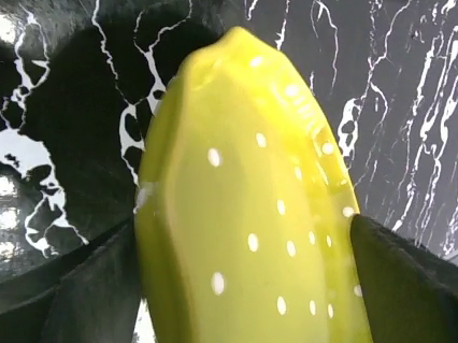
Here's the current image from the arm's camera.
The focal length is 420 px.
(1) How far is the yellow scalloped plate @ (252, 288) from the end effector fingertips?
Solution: About 0.9 in.
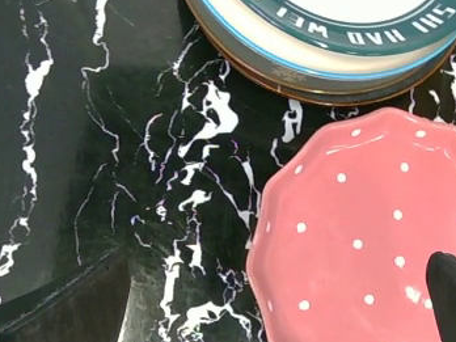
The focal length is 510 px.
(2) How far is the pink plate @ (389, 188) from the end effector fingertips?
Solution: About 8.1 in.
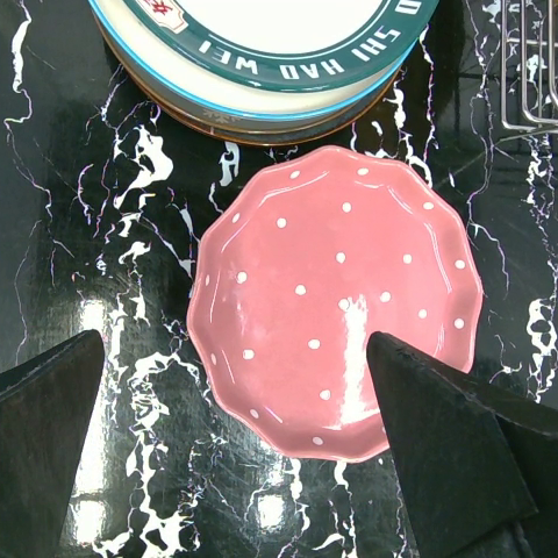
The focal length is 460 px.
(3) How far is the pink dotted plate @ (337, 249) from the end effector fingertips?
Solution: About 6.5 in.
